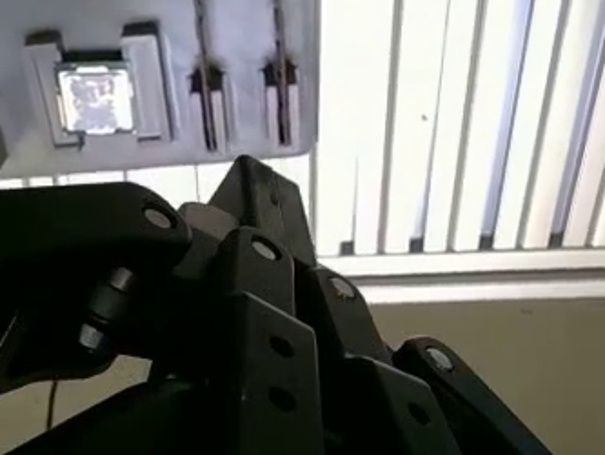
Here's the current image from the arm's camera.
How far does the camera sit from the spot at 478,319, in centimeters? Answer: Roughly 47.0 centimeters
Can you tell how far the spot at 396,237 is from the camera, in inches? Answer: Roughly 16.4 inches
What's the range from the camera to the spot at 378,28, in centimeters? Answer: Roughly 35.1 centimeters
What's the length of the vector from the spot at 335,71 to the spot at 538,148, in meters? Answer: Roughly 0.119 meters
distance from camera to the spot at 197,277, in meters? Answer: Roughly 0.110 meters
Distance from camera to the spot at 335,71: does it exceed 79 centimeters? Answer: Nope
